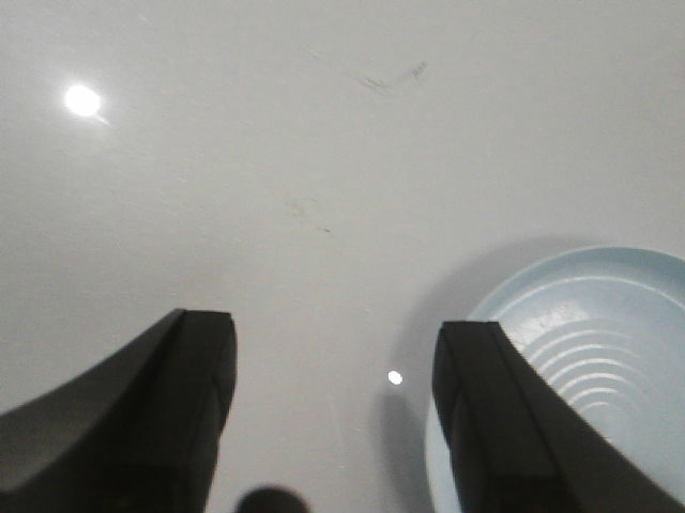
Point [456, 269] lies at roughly 0.259 m from the camera.
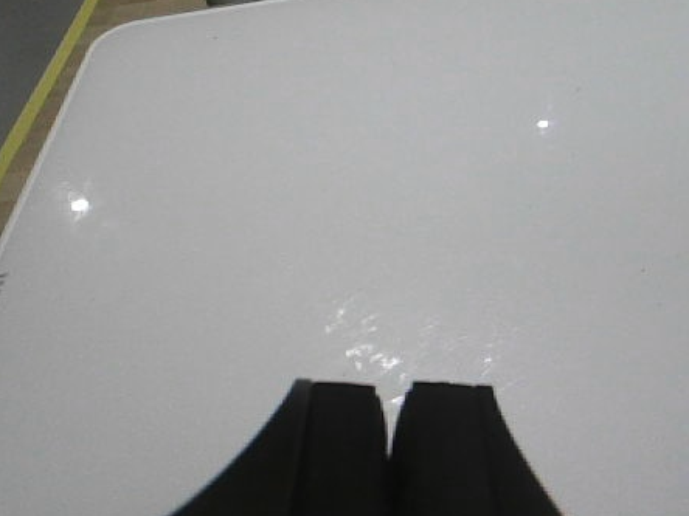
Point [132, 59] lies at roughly 0.802 m from the camera.
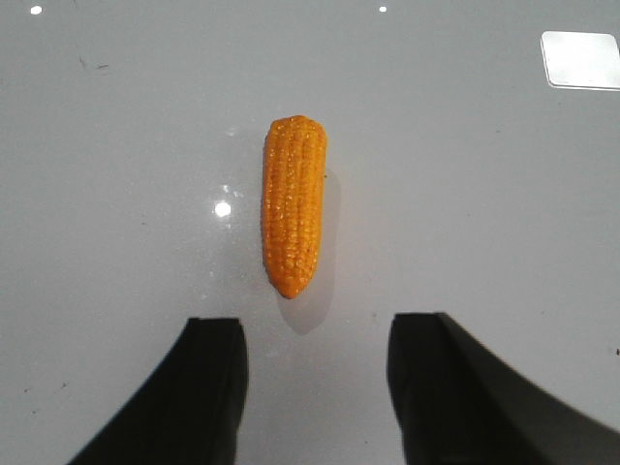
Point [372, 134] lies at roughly 0.393 m from the camera.
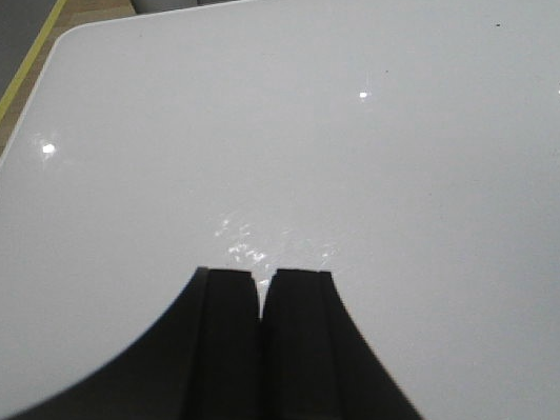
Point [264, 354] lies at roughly 0.093 m from the camera.
